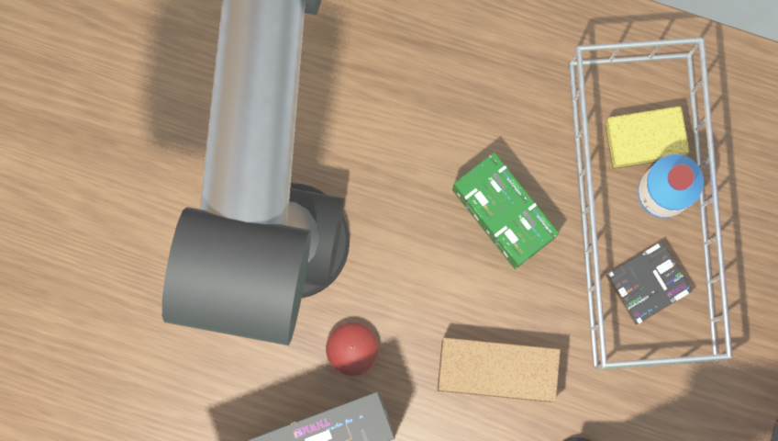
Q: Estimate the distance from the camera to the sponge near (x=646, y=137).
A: 2.27 meters.
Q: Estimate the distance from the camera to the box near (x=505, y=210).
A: 2.22 meters.
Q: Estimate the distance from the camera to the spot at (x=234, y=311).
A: 1.65 meters.
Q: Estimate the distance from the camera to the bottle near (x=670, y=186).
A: 2.16 meters.
